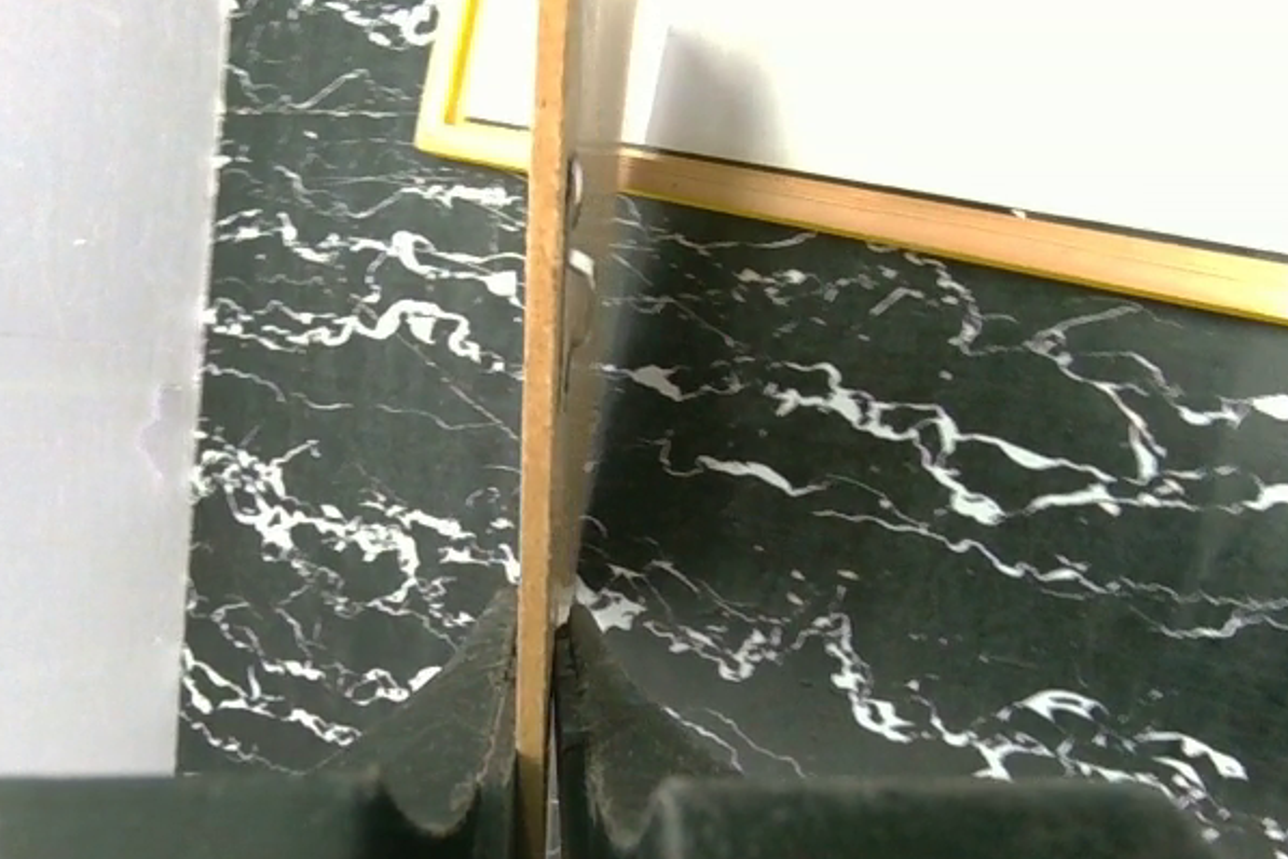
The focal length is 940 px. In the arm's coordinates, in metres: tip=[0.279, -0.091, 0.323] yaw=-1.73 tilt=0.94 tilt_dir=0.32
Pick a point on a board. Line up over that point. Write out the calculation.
Board: at (1060, 141)
Where the gripper would land: (922, 501)
Offset right in the picture ~ 0.049 m
Offset up in the picture ~ 0.145 m
Picture right, in the arm's axes = (cos(yaw), sin(yaw)) = (cos(-1.73), sin(-1.73)) = (-0.159, -0.987)
Picture up, in the arm's axes = (-sin(yaw), cos(yaw)) = (0.987, -0.159)
Move = offset right * picture right + offset up * picture up = 0.049 * (-0.159, -0.987) + 0.145 * (0.987, -0.159) = (0.135, -0.071) m
Goal = tip + move = (0.279, -0.091) + (0.135, -0.071) = (0.414, -0.162) m
Distance to move = sqrt(0.135**2 + (-0.071)**2) = 0.153 m
Lined up before the move (within 0.02 m)? 0.153 >= 0.02, so no
